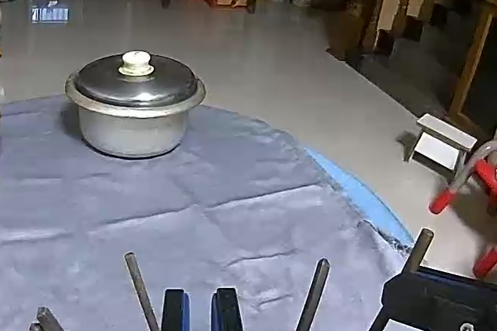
Is the metal pot near (136, 99) narrow enough to be grasped by fingers that can open only to 38 centimetres? Return JSON. -> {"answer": true}
If the camera stays put, does the metal pot near (136, 99) need to go right or left to end up horizontally centred? Return JSON. -> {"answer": "right"}
